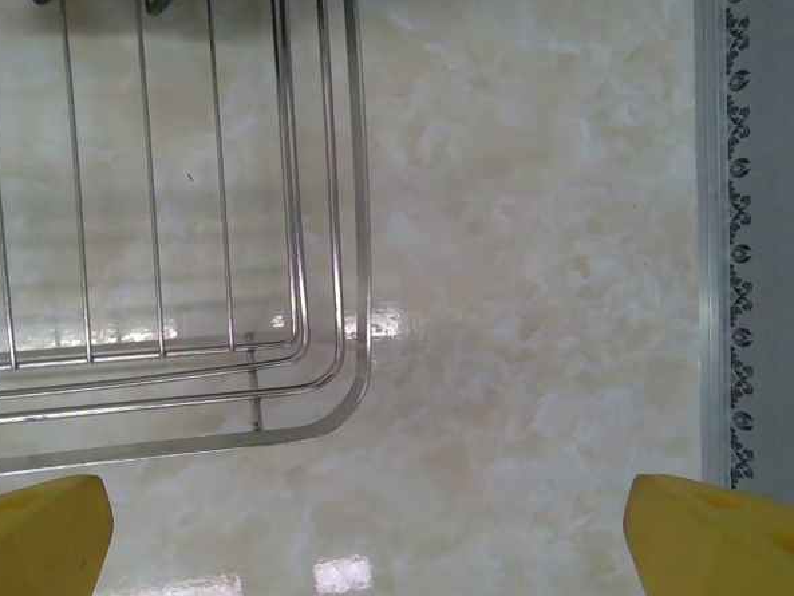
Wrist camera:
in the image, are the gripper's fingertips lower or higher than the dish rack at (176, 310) Lower
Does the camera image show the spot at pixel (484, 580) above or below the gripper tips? Below
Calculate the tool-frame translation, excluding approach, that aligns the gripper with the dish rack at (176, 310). Left by 3.6 inches, then down by 1.6 inches
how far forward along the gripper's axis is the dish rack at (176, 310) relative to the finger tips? 6.2 inches
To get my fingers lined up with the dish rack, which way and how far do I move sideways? Left by 3.6 inches
